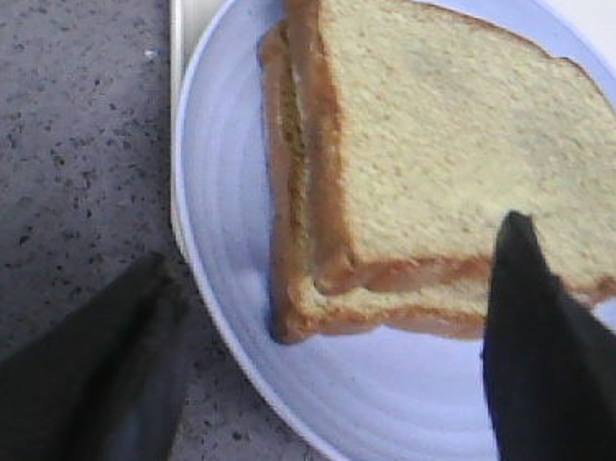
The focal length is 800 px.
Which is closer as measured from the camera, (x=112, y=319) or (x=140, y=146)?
(x=112, y=319)

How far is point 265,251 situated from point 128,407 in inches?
6.88

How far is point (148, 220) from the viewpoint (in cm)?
28.0

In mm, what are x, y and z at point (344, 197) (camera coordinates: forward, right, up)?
(219, 10, 9)

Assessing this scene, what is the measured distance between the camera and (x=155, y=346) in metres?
0.104

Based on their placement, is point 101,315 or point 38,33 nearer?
point 101,315

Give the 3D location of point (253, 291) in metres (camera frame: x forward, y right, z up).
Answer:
(0.262, -0.017, -0.019)

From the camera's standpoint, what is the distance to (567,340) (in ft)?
0.314

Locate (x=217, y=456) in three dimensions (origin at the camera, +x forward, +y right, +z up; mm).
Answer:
(274, -29, -72)

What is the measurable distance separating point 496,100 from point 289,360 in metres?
0.110

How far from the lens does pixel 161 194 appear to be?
0.932ft

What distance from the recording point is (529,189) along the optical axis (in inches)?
10.17

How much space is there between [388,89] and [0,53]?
0.128 metres

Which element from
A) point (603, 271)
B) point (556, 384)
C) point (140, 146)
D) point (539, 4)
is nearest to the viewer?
point (556, 384)

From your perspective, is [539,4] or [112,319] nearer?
[112,319]

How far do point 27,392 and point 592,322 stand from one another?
63mm

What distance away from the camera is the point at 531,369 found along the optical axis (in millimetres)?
105

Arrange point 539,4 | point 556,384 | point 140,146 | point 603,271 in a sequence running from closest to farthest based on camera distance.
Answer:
point 556,384 → point 603,271 → point 140,146 → point 539,4

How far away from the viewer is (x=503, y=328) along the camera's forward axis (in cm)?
11.6

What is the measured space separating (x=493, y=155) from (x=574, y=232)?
37mm

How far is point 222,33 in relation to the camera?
27.0cm

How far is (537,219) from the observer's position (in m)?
0.254

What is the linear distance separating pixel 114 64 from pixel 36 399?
221mm
